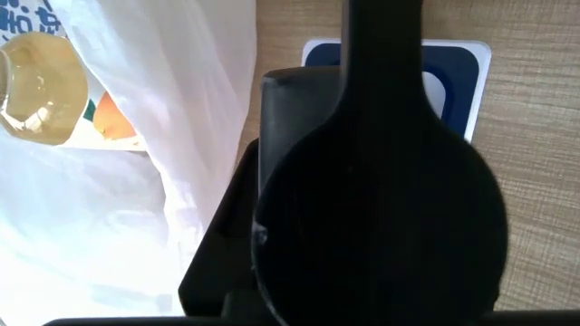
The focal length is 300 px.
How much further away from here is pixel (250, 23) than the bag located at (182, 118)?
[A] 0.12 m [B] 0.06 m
B
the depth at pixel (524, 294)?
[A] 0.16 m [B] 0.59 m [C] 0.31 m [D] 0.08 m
A
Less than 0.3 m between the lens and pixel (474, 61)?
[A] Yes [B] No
A
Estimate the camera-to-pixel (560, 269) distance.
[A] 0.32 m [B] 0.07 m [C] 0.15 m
C
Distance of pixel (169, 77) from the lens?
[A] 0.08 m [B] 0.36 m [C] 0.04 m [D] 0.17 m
D
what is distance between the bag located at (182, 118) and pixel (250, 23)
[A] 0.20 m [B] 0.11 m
B
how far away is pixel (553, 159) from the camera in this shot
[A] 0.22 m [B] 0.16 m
B
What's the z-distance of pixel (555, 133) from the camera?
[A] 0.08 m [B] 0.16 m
B
